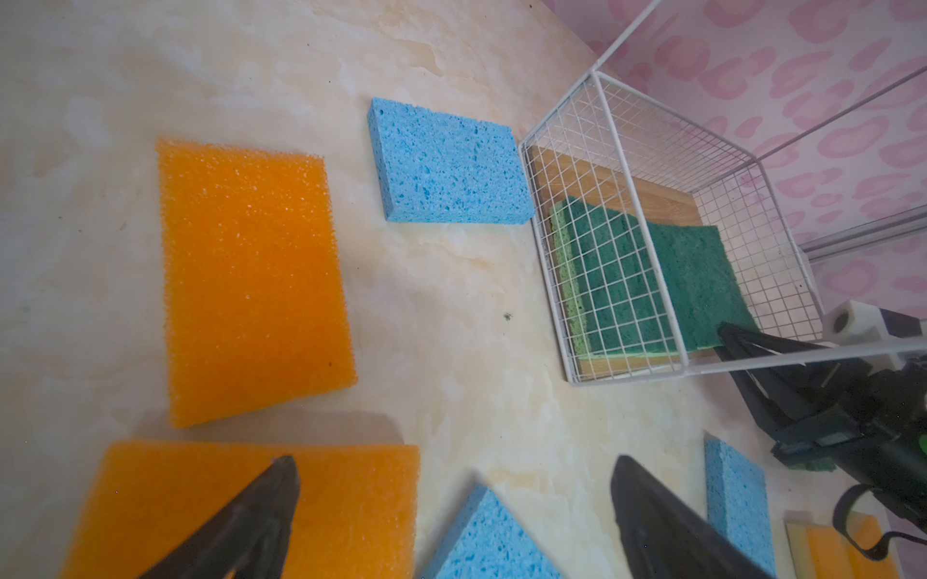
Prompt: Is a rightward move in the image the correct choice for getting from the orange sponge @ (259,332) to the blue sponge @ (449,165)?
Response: Yes

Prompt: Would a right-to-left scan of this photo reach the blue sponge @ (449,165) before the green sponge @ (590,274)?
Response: No

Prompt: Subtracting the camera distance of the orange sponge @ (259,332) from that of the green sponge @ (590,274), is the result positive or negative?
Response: Positive

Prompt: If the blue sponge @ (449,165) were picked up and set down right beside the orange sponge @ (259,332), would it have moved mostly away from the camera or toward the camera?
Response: Toward the camera

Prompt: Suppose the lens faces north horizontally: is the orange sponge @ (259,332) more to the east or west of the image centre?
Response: West

